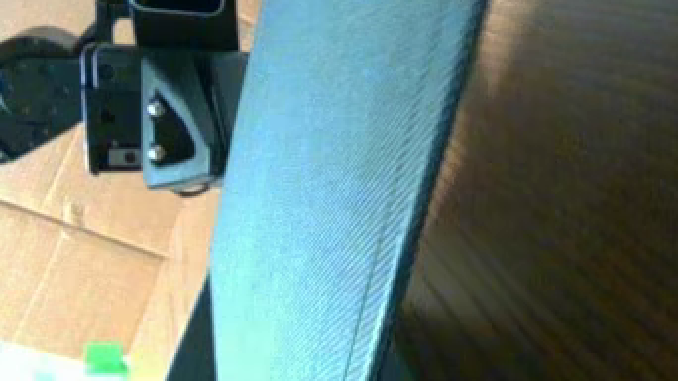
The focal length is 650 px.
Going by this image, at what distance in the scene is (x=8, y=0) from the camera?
3.001 feet

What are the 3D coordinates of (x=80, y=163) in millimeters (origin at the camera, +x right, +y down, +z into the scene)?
(-378, -39, 1010)

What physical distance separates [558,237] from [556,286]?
1.7 centimetres

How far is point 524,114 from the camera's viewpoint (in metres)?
0.238

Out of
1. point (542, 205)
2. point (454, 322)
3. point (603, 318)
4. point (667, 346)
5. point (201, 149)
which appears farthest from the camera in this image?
point (201, 149)

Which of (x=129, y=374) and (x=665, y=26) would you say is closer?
(x=665, y=26)

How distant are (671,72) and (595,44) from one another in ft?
0.131

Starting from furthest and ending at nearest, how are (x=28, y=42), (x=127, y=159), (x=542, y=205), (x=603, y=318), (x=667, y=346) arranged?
(x=28, y=42) > (x=127, y=159) > (x=542, y=205) > (x=603, y=318) > (x=667, y=346)

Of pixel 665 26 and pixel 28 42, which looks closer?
pixel 665 26

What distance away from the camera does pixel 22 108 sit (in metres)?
0.368

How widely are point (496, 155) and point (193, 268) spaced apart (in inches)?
23.49

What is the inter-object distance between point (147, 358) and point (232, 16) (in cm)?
70.7

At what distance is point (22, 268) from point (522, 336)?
99.9cm

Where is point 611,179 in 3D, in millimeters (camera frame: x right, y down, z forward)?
(82, -3, 183)

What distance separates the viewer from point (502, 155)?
244 millimetres

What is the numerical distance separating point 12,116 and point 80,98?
0.036m

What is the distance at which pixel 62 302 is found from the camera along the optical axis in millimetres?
1070

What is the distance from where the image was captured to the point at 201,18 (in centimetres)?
31.6

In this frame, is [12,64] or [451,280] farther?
[12,64]

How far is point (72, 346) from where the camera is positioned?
43.16 inches

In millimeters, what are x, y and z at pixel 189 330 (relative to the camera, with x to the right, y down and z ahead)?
(-60, 58, 273)

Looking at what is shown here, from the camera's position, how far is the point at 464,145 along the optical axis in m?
0.273

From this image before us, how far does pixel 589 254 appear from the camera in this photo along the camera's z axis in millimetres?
183
